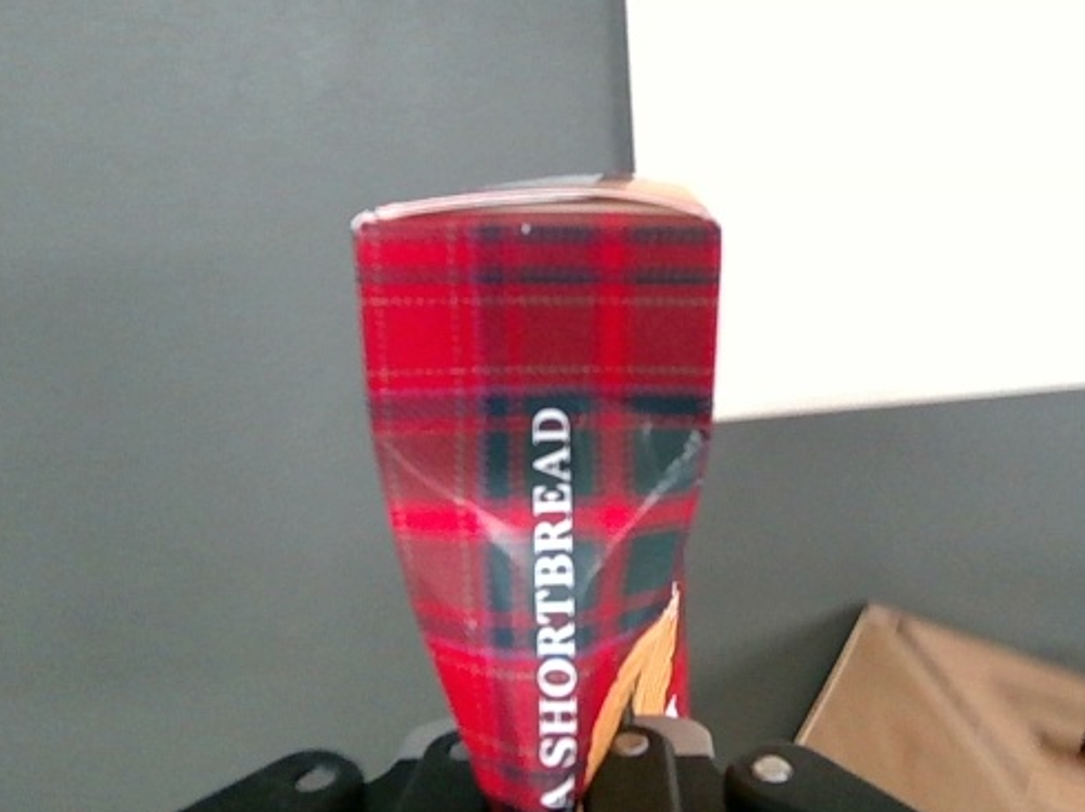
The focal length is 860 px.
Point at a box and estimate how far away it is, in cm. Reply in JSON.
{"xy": [542, 513], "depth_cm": 9.3}
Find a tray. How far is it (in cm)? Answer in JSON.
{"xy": [972, 138], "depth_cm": 47.7}
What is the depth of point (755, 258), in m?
0.48
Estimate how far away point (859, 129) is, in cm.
46.8
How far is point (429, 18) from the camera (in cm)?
42.7
